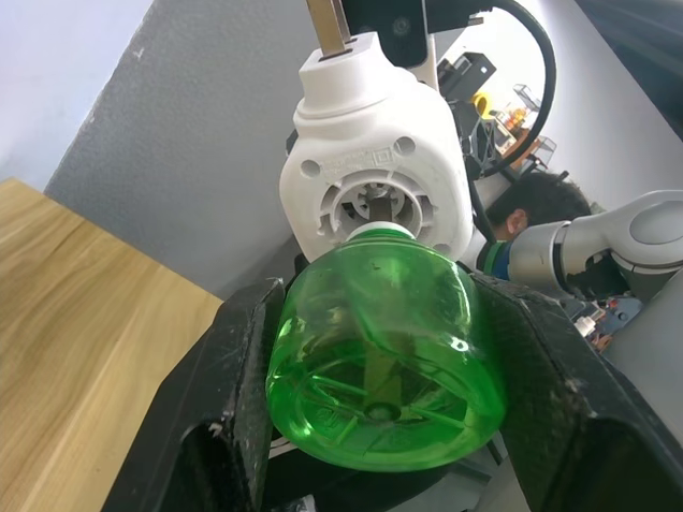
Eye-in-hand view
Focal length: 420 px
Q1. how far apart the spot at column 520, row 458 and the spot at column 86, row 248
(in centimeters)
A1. They're about 52.3cm apart.

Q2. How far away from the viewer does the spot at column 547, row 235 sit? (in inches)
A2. It's roughly 12.8in from the lens.

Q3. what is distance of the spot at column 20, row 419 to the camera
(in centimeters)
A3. Close to 30.3cm.

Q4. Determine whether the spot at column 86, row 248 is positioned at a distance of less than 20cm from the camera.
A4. No

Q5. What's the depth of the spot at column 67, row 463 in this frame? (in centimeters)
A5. About 30.3cm from the camera.

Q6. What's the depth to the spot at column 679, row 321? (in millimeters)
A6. It's about 245mm away.

